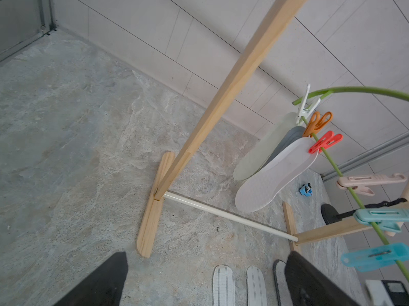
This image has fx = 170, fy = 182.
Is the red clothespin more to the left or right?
right
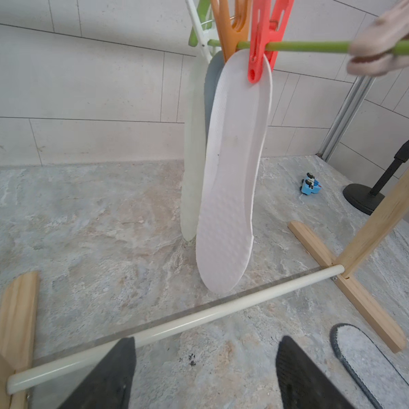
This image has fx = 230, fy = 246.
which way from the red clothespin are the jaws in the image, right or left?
left
